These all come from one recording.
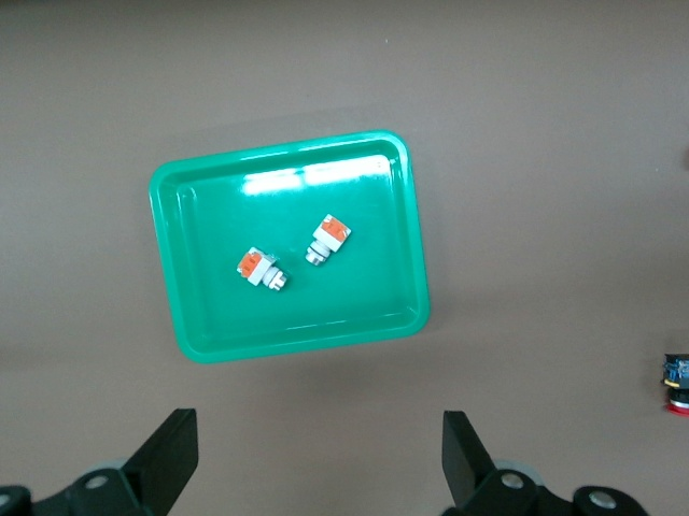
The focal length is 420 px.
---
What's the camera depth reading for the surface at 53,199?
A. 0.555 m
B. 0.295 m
A
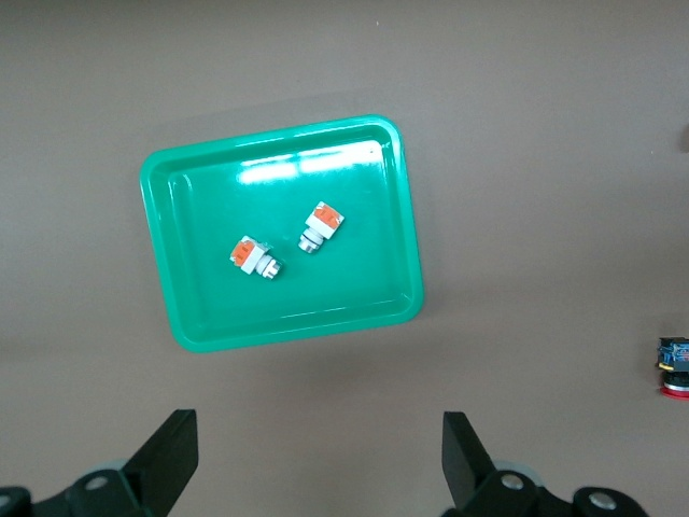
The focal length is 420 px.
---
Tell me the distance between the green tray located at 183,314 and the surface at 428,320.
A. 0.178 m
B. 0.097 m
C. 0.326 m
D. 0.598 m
C
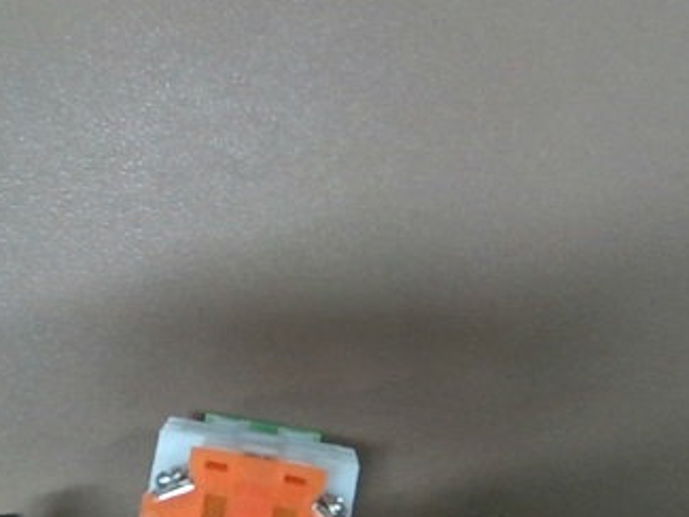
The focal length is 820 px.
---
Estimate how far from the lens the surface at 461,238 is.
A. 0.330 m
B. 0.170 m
B
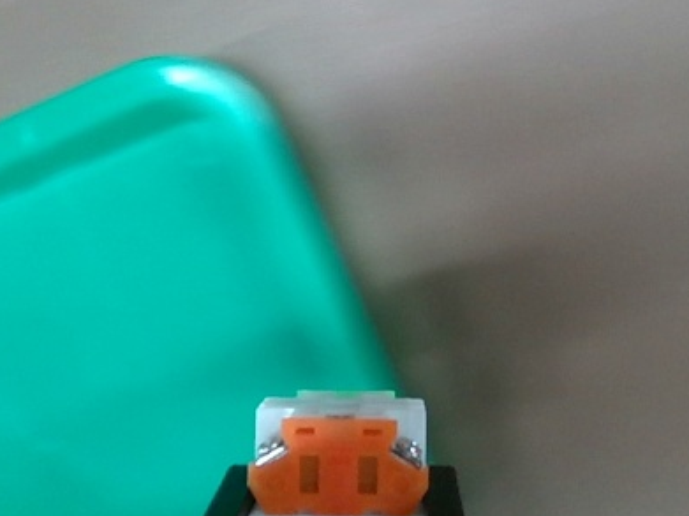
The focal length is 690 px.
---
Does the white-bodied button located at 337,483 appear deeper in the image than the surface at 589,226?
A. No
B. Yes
A
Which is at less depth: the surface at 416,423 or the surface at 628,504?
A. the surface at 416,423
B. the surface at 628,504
A
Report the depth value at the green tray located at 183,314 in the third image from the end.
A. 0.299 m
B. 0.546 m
B
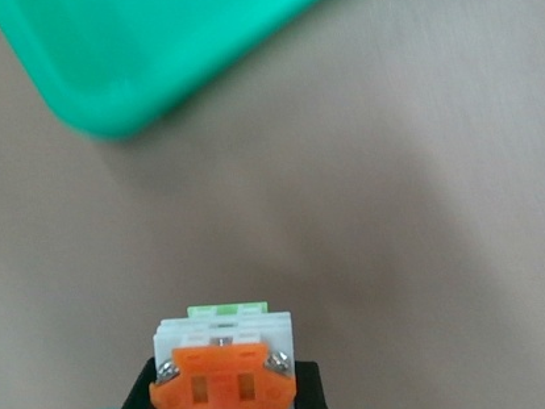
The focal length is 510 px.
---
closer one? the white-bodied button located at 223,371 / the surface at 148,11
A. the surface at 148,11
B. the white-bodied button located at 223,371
B
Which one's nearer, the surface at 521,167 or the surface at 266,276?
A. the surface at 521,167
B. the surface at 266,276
A
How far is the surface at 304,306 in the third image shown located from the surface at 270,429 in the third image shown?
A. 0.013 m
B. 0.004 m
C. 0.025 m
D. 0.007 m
C
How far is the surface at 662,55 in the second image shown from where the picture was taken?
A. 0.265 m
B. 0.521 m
B
